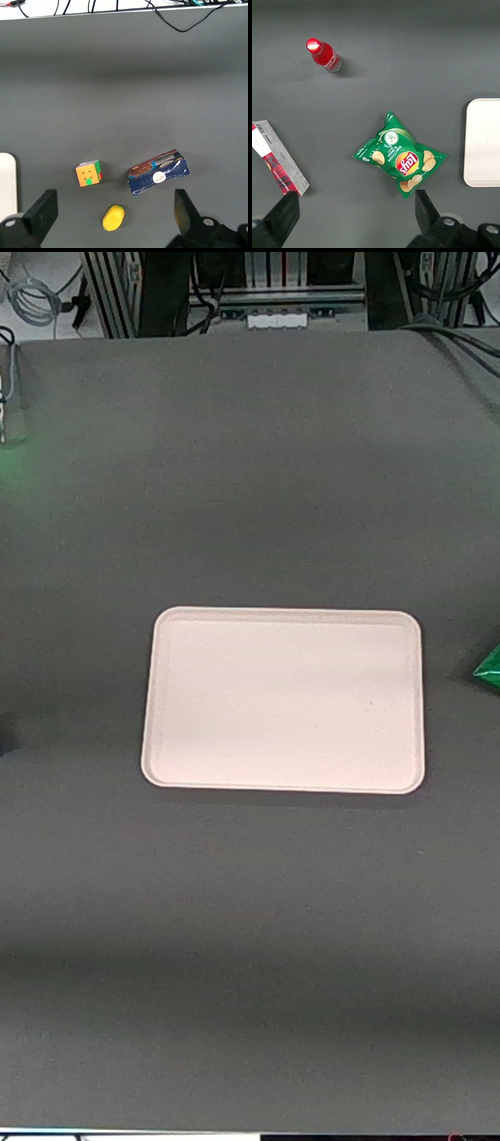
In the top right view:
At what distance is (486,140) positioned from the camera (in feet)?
1.97

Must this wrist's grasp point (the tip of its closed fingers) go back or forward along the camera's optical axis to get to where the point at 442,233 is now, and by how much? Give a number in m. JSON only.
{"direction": "back", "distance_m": 0.069}

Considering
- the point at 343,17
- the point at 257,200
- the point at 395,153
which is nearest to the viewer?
the point at 395,153

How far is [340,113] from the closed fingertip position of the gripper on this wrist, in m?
0.44

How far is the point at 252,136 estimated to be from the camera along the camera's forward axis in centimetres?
51.3

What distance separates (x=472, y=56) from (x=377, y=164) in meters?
0.41

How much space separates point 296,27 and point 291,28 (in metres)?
0.02

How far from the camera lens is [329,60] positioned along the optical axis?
1.526ft

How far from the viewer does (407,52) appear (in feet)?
1.88

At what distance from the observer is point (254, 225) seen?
100 millimetres

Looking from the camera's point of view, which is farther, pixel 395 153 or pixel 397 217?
pixel 397 217

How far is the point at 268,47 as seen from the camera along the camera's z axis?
0.57 meters

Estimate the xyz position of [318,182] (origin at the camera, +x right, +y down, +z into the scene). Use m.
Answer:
(-0.176, 0.181, 0.610)

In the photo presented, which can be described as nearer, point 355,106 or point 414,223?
point 355,106

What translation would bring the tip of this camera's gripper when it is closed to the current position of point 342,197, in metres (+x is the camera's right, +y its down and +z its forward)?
(-0.088, 0.172, 0.453)

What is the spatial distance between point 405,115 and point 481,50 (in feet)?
0.93

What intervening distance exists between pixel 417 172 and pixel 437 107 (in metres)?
0.20

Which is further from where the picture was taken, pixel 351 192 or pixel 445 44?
pixel 351 192

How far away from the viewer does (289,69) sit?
57.3 cm

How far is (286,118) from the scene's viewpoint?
588mm

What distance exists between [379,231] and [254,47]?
2.196 ft

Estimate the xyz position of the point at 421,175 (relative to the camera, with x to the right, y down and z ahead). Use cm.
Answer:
(12.2, 14.0, 54.5)

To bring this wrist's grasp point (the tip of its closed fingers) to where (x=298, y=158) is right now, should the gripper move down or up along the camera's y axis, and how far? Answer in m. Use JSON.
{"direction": "down", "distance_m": 0.050}

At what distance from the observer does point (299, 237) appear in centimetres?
62.9

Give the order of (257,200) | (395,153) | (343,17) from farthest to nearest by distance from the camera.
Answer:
(257,200), (343,17), (395,153)

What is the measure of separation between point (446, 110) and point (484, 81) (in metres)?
0.13

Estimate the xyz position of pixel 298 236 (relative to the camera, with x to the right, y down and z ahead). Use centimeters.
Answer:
(-25.0, 36.3, 62.8)
